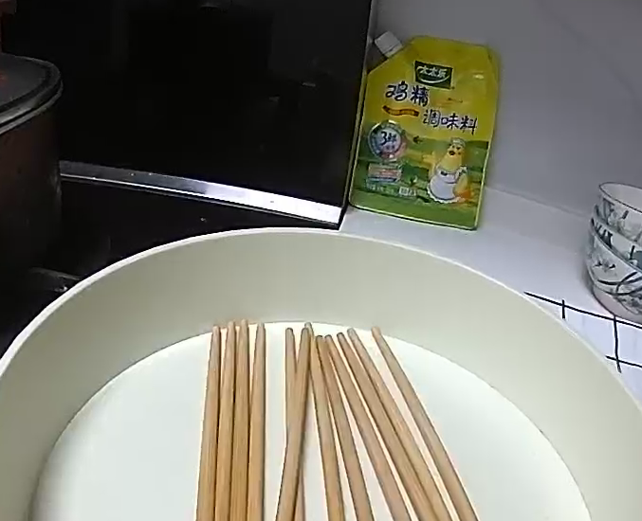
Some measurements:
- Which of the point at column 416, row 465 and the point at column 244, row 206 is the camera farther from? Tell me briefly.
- It would be the point at column 244, row 206.
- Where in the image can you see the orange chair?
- I can't spot any orange chair.
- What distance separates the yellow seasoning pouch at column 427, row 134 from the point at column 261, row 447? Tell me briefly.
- Best guess: 14.8 in.
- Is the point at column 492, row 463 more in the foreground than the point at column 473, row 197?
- Yes.
